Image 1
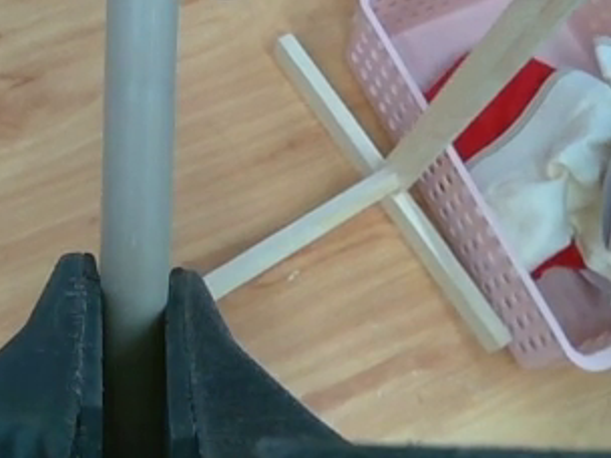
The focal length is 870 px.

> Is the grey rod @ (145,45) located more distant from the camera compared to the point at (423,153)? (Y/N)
N
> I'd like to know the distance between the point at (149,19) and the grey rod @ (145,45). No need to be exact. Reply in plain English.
Measured point to point, the point at (149,19) and the grey rod @ (145,45) are 4 millimetres apart.
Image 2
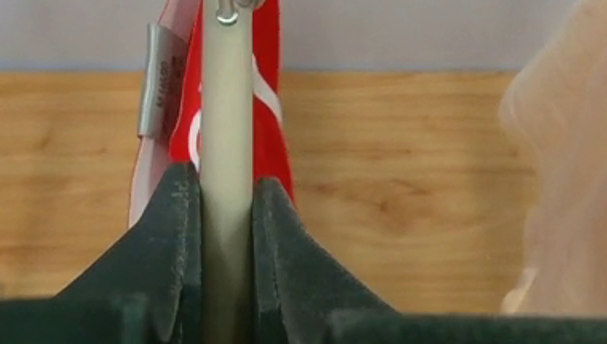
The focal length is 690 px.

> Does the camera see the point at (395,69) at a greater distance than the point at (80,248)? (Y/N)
Y
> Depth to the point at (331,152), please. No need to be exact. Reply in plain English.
In this image, the depth of the point at (331,152) is roughly 677 millimetres.
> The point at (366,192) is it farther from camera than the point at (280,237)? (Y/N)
Y
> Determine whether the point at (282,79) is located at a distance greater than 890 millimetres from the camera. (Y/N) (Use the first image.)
N
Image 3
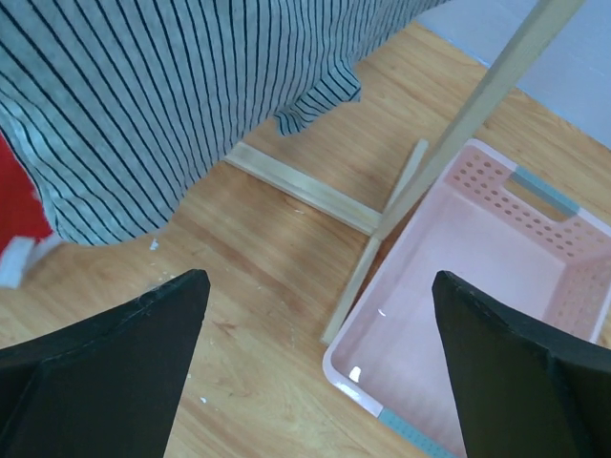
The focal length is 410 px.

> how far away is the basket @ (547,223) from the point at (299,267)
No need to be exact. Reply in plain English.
As the crow flies, the point at (299,267) to the basket @ (547,223) is 288 millimetres.
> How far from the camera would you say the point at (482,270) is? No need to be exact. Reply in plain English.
The point at (482,270) is at a depth of 469 millimetres.
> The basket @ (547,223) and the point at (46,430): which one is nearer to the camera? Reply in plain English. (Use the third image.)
For the basket @ (547,223) versus the point at (46,430), closer to the camera is the point at (46,430).
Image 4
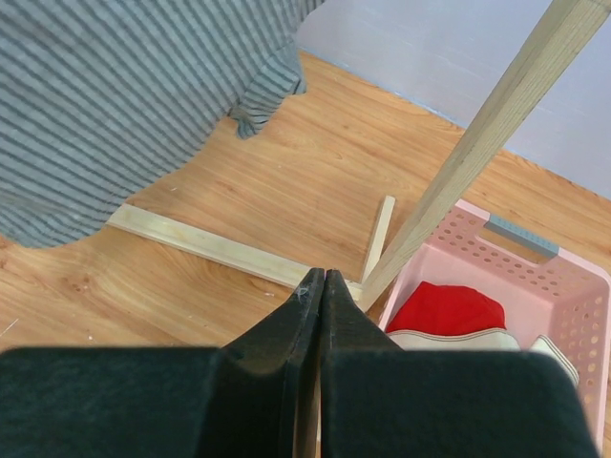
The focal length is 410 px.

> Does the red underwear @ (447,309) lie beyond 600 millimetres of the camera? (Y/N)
N
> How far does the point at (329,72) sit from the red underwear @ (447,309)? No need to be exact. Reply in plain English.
Taking depth into account, the red underwear @ (447,309) and the point at (329,72) are 378 millimetres apart.
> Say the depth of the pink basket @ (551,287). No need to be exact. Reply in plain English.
The camera sees the pink basket @ (551,287) at a depth of 439 millimetres.
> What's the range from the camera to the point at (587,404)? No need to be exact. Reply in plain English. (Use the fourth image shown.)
Along the camera's viewing axis, the point at (587,404) is 345 millimetres out.
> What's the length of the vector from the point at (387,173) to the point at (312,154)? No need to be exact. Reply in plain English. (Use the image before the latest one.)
The real-world distance between the point at (387,173) and the point at (312,154) is approximately 94 millimetres.
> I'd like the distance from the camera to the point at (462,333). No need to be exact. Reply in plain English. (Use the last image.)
The photo places the point at (462,333) at a depth of 386 millimetres.
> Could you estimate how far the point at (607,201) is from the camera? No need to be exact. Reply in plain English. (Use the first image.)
The point at (607,201) appears at a camera distance of 573 millimetres.
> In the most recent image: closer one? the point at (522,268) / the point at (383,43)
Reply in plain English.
Comparing the point at (522,268) with the point at (383,43), the nearer to the camera is the point at (522,268).
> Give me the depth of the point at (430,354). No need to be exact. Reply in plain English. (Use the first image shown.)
The point at (430,354) is at a depth of 632 millimetres.
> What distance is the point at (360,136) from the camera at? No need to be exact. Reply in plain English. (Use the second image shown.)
In camera coordinates, the point at (360,136) has a depth of 686 millimetres.
